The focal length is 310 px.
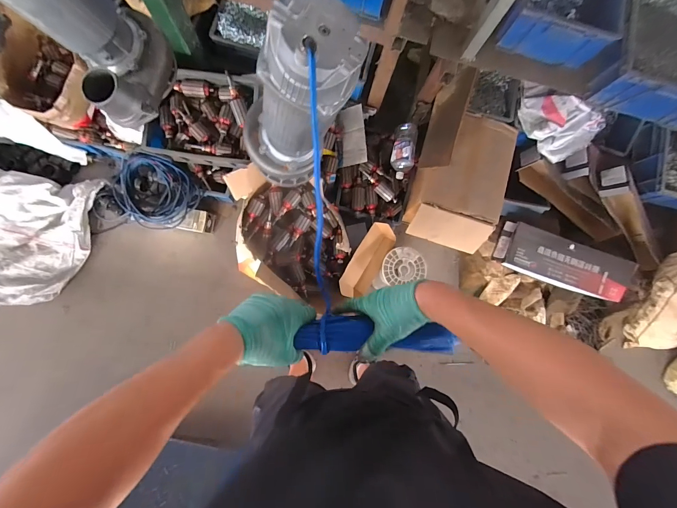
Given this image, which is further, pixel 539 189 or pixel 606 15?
pixel 539 189

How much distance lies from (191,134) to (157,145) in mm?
135

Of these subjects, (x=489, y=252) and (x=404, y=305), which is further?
(x=489, y=252)

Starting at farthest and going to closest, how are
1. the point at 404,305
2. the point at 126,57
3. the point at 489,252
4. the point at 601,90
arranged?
the point at 489,252, the point at 601,90, the point at 126,57, the point at 404,305

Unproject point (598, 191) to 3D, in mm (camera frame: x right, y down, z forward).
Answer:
(1121, -271, 1329)

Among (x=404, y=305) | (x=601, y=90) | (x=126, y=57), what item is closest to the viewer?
(x=404, y=305)

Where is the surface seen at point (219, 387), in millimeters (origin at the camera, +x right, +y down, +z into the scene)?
(-484, 547, 1258)

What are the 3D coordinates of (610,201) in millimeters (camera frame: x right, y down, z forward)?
(1216, -235, 1375)

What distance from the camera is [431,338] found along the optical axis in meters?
0.509

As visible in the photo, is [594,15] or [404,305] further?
[594,15]

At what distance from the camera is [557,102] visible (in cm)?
111.3

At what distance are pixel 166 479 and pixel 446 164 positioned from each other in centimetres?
160.1

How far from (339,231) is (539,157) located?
873 mm

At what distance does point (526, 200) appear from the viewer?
1329 millimetres

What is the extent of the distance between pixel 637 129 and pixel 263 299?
6.129 ft

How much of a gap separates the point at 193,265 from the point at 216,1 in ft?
3.567

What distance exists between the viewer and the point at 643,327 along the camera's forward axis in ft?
4.843

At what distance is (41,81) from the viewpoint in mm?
1161

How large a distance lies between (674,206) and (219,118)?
1966 millimetres

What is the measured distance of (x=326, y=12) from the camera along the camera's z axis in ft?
1.220

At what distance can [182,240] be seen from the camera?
1.434 meters

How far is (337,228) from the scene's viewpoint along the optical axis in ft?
4.251

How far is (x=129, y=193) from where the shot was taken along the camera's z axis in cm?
124.4
